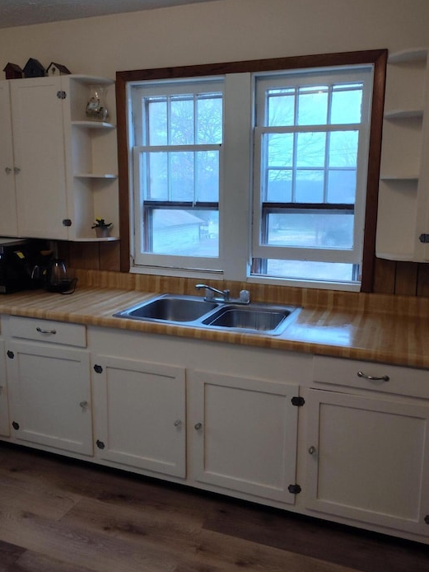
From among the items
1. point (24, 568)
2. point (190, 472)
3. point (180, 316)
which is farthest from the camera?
point (180, 316)

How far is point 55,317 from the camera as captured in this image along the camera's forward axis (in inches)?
93.5

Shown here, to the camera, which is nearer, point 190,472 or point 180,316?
point 190,472

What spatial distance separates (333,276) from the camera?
248 centimetres

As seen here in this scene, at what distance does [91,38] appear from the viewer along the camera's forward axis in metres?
2.72

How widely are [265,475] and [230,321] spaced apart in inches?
31.2

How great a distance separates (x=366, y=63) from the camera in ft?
7.12

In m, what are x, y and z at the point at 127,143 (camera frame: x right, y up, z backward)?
(-0.52, 0.85, -2.73)

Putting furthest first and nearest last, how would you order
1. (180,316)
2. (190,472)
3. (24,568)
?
(180,316), (190,472), (24,568)

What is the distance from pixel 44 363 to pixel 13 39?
206 cm

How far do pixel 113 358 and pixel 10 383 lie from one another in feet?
2.37

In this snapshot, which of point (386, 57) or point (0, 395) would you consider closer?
point (386, 57)

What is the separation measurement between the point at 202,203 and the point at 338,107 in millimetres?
913

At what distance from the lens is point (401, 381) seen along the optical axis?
1789mm

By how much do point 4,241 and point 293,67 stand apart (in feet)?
6.36

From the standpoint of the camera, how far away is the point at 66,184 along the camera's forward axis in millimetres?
2701

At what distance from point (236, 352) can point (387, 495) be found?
0.85m

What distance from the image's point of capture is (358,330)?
81.1 inches

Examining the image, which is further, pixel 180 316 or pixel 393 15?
pixel 180 316

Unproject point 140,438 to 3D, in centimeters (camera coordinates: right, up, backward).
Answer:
(-37, -76, -233)

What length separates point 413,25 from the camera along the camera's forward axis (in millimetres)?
2080

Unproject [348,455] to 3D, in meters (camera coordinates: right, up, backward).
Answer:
(0.56, -0.71, -1.93)

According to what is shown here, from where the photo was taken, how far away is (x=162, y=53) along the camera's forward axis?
8.43 ft
